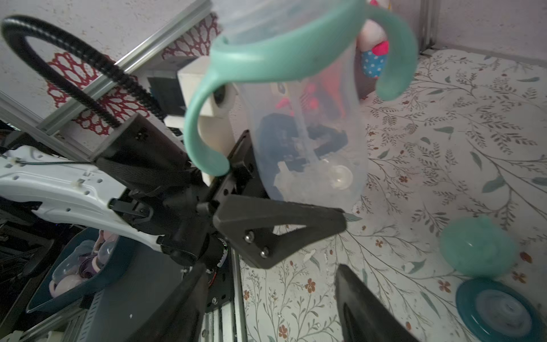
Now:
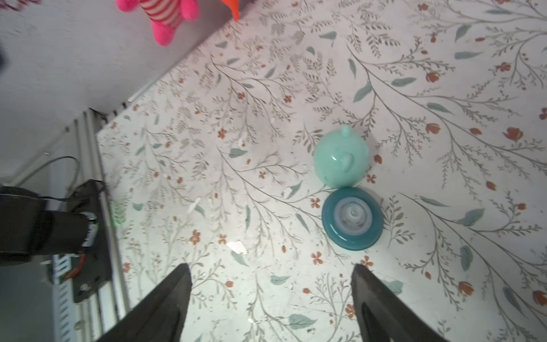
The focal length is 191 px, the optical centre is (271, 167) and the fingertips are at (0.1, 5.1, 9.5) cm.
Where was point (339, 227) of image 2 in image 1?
[485, 320]
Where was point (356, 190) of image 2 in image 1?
[500, 285]
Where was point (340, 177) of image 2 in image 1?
[480, 266]
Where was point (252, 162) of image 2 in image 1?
[368, 229]
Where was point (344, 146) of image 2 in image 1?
[485, 235]
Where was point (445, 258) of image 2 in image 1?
out of view
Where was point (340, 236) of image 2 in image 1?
[487, 331]
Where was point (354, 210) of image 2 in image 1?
[510, 304]
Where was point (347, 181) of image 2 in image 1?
[488, 272]
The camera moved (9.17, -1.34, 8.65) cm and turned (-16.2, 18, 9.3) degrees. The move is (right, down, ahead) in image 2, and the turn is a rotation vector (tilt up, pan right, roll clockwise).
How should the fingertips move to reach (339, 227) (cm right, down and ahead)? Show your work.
Same point in image 1: (485, 320)
Lens distortion: small
Without the rotation = (485, 320) rotated by (16.2, -18, -9.3) degrees = (377, 204)
Disparity in x = 377 - 339 = 38 px
Pixels from centre = 377 - 271 = 106 px
Depth = (focal length * move right - pixels from centre * move ahead) / disparity = (191 * 9.17 - 106 * 8.65) / 38 = (1751.47 - 916.9) / 38 = 834.57 / 38 = 22.0 cm
Right of the camera ~ 7.8 cm
Down from the camera ~ 6.4 cm
From the fingertips = (right, down, depth) - fingertips = (7.8, 6.4, 22.0) - (0.1, 5.1, 9.5) = (7.7, 1.3, 12.5) cm
Between the fingers? no
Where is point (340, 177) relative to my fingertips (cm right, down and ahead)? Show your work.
Same point in image 1: (480, 266)
Lens distortion: small
Without the rotation = (480, 266) rotated by (16.2, -18, -9.3) degrees = (377, 170)
Disparity in x = 377 - 340 = 37 px
Pixels from centre = 377 - 271 = 106 px
Depth = (focal length * move right - pixels from centre * move ahead) / disparity = (191 * 9.17 - 106 * 8.65) / 37 = (1751.47 - 916.9) / 37 = 834.57 / 37 = 22.6 cm
Right of the camera = (x - centre x) * depth / focal length = (340 - 271) * 22.6 / 191 = 8.2 cm
Down from the camera = (y - centre y) * depth / focal length = (177 - 167) * 22.6 / 191 = 1.2 cm
From the fingertips = (right, down, depth) - fingertips = (8.2, 1.2, 22.6) - (0.1, 5.1, 9.5) = (8.1, -3.9, 13.1) cm
Between the fingers? no
